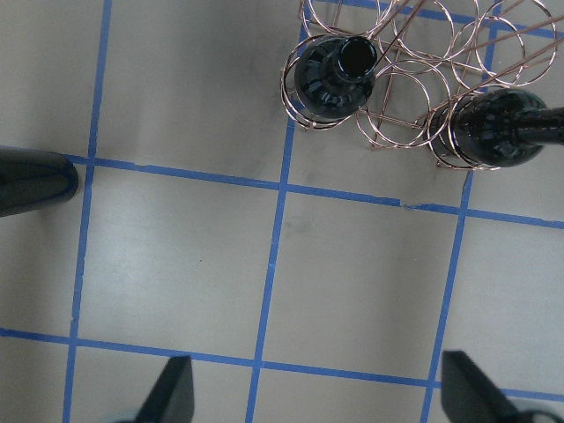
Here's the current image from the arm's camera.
offset from gripper axis to the bottle at (336, 70) (mm) ... right: 23 / up: 142
forward gripper travel left to the bottle at (336, 70) (mm) ... 126
